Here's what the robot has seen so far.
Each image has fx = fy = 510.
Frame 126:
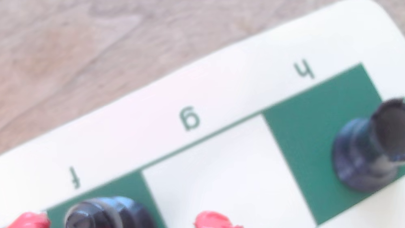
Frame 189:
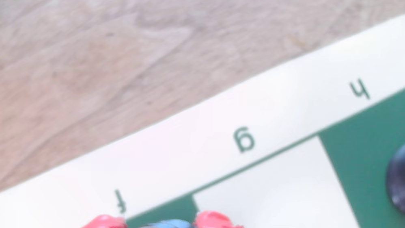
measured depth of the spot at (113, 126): 14.2 cm
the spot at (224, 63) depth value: 14.6 cm
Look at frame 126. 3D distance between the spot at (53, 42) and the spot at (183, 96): 4.6 cm
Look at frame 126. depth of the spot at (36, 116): 14.9 cm
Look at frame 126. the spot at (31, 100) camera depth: 15.1 cm
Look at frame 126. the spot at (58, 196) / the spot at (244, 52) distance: 7.0 cm
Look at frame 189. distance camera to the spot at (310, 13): 15.0 cm
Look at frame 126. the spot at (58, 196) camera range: 14.0 cm
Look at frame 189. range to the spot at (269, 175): 13.4 cm
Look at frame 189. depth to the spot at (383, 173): 13.2 cm
